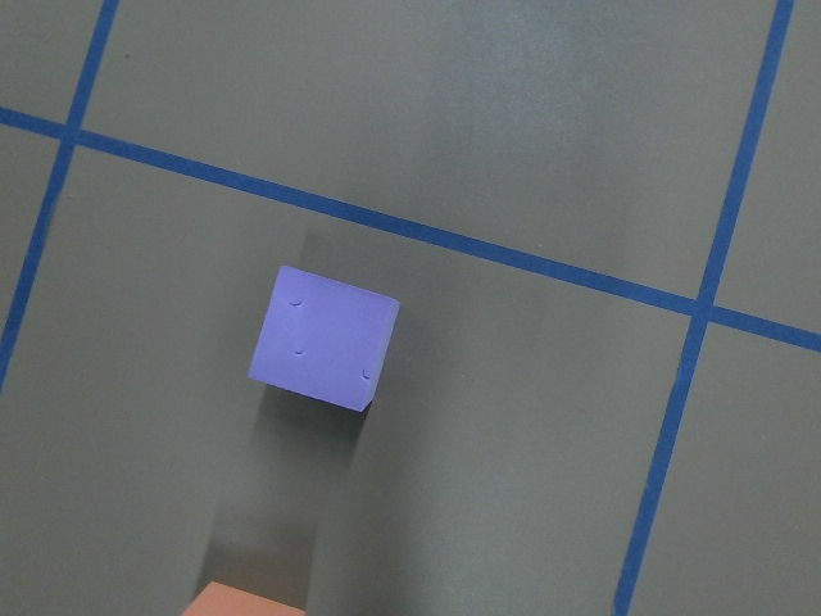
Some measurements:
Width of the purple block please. About 2.5 inches.
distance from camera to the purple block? About 12.0 inches.
